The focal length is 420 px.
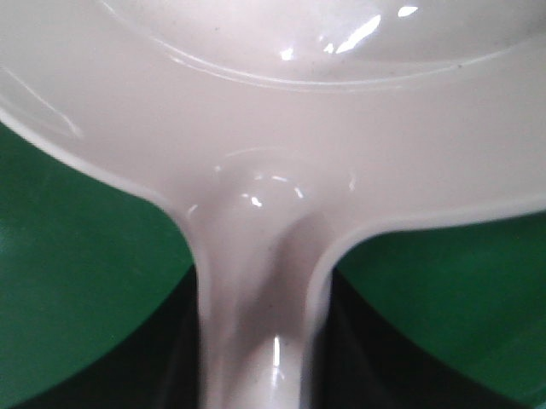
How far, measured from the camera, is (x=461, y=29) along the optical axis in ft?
0.359

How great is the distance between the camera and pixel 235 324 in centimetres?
10.4

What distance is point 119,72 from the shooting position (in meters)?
0.128

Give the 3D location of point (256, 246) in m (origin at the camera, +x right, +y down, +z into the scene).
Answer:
(-0.001, 0.015, 0.107)

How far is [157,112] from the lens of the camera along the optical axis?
0.124 meters

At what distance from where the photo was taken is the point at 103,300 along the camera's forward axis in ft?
0.681

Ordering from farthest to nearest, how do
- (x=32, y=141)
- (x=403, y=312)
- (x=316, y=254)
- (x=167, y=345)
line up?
(x=403, y=312) > (x=32, y=141) > (x=316, y=254) > (x=167, y=345)

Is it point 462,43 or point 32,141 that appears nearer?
point 462,43

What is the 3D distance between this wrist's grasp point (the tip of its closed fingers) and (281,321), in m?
0.017

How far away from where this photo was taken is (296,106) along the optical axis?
0.425 ft

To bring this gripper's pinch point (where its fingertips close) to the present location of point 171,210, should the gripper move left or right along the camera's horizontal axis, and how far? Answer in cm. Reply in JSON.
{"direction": "left", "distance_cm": 2.3}

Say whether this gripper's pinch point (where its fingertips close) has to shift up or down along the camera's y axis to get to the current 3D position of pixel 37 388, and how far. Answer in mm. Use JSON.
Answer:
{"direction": "down", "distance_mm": 101}

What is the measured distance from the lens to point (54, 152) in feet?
0.409

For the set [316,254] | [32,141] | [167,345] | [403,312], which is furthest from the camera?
[403,312]

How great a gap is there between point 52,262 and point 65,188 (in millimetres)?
39

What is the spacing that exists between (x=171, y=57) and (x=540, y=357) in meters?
0.172

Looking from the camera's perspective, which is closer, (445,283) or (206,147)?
(206,147)

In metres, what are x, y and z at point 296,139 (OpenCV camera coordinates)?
(0.010, -0.013, 0.121)

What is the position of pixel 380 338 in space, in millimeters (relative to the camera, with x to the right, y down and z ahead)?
(22, 29, 79)

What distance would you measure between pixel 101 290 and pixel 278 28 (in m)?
0.152

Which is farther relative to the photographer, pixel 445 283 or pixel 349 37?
pixel 445 283

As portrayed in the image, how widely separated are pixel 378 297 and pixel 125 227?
0.109 metres

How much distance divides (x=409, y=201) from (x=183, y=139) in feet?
0.213

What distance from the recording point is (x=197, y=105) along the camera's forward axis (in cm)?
13.0

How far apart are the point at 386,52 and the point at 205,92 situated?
0.055 meters

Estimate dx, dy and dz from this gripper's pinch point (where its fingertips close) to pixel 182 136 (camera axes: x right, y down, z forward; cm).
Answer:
(-2.3, -4.4, 0.1)

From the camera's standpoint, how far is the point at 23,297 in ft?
0.678
